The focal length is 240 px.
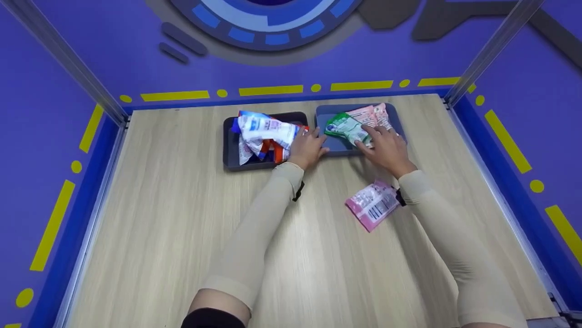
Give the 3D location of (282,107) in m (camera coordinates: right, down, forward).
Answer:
(-0.019, -0.187, 0.866)

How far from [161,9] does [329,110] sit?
54.8 cm

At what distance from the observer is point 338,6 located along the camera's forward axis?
610 millimetres

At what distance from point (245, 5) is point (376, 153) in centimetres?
48.9

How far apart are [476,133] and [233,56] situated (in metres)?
0.849

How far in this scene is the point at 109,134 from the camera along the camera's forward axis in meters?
0.812

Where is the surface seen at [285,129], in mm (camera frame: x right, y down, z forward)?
(-6, -86, 698)

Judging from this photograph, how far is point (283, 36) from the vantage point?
66.4cm

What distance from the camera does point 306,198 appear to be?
2.254 feet

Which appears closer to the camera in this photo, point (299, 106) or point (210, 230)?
point (210, 230)

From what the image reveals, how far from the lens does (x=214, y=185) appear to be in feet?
2.313

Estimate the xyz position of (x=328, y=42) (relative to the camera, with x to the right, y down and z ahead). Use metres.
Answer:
(0.119, -0.342, 0.700)

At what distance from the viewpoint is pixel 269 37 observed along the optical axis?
0.660 metres

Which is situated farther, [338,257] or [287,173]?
[338,257]

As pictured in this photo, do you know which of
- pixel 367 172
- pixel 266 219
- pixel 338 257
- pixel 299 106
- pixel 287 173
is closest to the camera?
pixel 266 219

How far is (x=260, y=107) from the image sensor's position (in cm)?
86.5

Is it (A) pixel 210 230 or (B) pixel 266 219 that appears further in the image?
(A) pixel 210 230

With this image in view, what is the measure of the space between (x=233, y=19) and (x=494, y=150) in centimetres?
87.2

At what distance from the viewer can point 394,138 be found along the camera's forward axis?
618mm

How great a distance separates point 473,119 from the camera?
0.838 metres

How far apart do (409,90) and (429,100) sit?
8.4 centimetres

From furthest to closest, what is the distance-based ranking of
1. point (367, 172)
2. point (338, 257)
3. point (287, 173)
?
point (367, 172)
point (338, 257)
point (287, 173)

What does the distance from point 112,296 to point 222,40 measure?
69.3 centimetres
